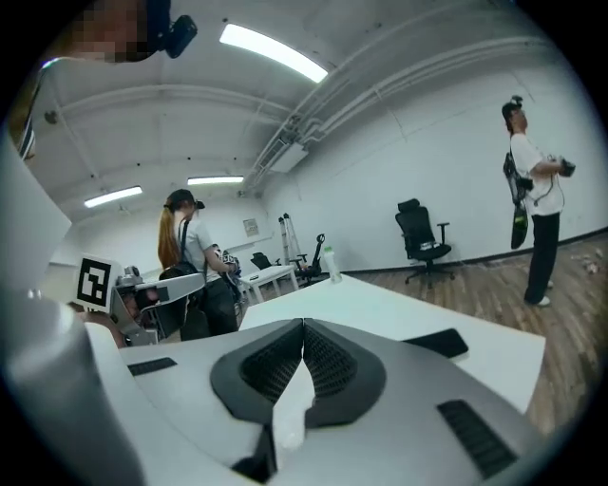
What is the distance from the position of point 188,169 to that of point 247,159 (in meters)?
1.42

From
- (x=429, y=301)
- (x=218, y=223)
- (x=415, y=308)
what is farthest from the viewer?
(x=218, y=223)

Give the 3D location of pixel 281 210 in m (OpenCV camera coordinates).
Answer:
(-0.691, -1.086, 4.258)

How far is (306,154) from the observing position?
2851 millimetres

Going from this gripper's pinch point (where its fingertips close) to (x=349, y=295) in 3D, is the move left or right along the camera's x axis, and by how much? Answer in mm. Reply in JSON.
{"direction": "right", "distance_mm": 198}

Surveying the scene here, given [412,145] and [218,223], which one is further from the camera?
[218,223]

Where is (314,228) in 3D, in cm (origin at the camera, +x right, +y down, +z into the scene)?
(25.9, -43.8, 352.3)

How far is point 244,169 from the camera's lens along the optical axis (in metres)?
3.42

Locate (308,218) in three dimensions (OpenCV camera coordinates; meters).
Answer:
(0.097, -0.690, 3.597)

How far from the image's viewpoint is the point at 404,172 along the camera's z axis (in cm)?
188.8

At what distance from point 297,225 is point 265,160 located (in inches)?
71.97

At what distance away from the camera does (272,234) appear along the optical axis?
4.87 meters

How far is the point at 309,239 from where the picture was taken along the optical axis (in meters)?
3.76

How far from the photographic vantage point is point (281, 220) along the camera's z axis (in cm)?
406.4

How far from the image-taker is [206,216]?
3.51m

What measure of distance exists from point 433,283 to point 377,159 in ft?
7.06

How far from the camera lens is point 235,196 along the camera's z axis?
161.34 inches

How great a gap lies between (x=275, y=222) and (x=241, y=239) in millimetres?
1208

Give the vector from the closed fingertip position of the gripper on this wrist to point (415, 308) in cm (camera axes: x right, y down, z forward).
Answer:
(33.3, 13.2, 23.4)

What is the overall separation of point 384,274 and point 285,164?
3.13 meters

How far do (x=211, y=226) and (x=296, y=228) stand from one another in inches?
94.48

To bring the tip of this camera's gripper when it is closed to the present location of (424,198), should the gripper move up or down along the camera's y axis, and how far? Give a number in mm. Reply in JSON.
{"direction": "up", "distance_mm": 786}

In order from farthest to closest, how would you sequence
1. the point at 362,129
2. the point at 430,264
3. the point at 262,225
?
the point at 262,225
the point at 362,129
the point at 430,264

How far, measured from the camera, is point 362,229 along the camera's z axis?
268.1cm

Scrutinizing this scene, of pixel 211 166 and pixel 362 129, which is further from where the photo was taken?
pixel 211 166

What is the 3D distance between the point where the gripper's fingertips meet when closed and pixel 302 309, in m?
0.53

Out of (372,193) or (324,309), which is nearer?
(324,309)
